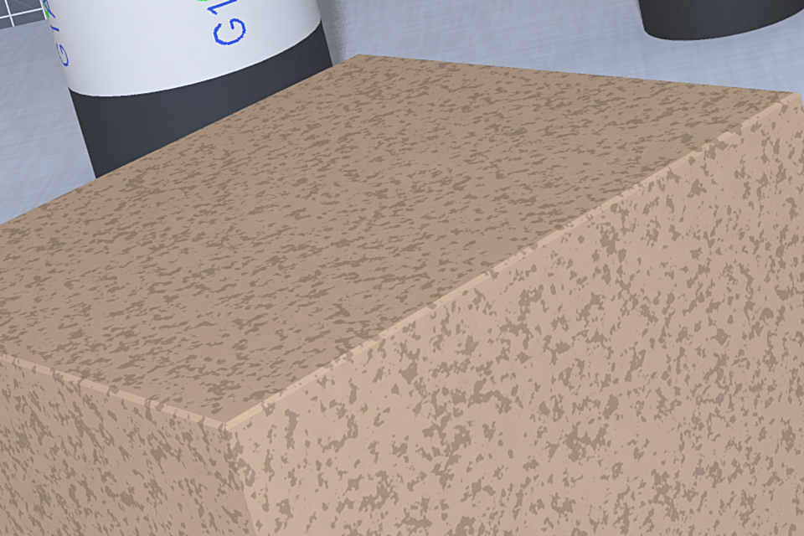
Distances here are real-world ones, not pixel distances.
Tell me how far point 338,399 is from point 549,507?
5.2cm

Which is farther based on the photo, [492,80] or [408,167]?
[492,80]

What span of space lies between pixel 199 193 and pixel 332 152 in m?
0.027

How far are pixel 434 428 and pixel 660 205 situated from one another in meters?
0.060

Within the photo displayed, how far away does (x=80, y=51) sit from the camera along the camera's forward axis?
68.2cm

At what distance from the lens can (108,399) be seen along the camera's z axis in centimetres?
33.1

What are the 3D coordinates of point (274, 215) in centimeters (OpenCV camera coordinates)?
(-2.3, -1.0, 38.7)

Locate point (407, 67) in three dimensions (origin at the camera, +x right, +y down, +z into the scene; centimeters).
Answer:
(0.1, -4.3, 45.6)

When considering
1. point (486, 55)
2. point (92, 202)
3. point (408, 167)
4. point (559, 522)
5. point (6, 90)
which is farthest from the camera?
point (6, 90)

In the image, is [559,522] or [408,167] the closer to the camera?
[559,522]

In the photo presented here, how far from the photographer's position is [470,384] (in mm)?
339

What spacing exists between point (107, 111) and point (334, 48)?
0.160m

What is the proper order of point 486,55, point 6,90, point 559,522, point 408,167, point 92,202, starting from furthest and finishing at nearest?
point 6,90
point 486,55
point 92,202
point 408,167
point 559,522

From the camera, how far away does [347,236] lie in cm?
36.8

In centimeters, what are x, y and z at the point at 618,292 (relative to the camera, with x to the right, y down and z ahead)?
(3.7, 0.4, 35.9)

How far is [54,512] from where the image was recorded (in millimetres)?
364

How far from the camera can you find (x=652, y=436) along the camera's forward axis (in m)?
0.369

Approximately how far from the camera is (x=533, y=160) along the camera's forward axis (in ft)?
1.255

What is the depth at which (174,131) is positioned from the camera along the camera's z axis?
68.0 centimetres

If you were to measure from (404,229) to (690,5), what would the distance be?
38.1 cm

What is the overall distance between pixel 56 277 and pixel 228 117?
0.081 metres

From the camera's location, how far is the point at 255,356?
12.93 inches
